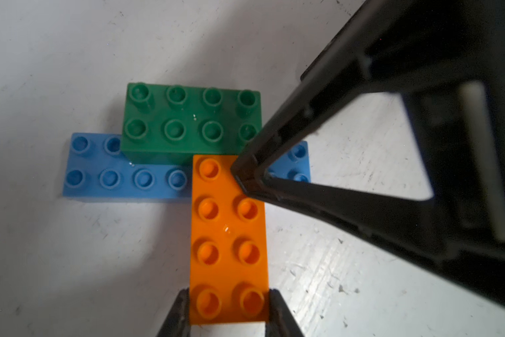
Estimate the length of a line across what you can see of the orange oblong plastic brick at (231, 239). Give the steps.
Real size ≈ 3.0 cm
Edge pixels: (191, 239), (265, 239)
Size in the image = 265 - 191 = 74 px
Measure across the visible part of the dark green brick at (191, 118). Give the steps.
Real size ≈ 3.3 cm
Edge pixels: (189, 163), (193, 87)
Size in the image = √((193 - 189)² + (163 - 87)²) = 76 px
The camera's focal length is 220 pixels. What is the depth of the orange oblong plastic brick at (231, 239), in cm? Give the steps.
Depth = focal length × real size / size in the image = 220 × 3.0 / 74 = 8.9 cm
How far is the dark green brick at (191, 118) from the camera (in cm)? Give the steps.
Depth = focal length × real size / size in the image = 220 × 3.3 / 76 = 9.6 cm
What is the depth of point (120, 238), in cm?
12.5
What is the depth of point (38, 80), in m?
0.138
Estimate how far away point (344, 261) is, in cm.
13.5
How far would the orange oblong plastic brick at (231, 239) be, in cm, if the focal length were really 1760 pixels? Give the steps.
Depth = focal length × real size / size in the image = 1760 × 3.0 / 74 = 71.4 cm
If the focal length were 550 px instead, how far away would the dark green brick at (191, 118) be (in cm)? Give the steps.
Depth = focal length × real size / size in the image = 550 × 3.3 / 76 = 23.9 cm
